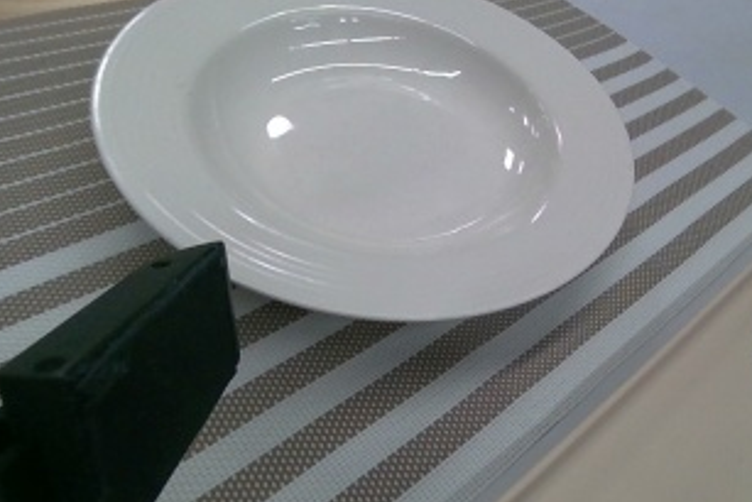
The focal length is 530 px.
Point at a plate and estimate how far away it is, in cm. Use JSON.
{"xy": [349, 123], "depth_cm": 24.6}
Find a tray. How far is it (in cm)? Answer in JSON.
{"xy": [701, 464], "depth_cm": 18.1}
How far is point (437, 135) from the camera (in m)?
0.25
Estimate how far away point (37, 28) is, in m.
0.25
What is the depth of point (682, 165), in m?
0.29
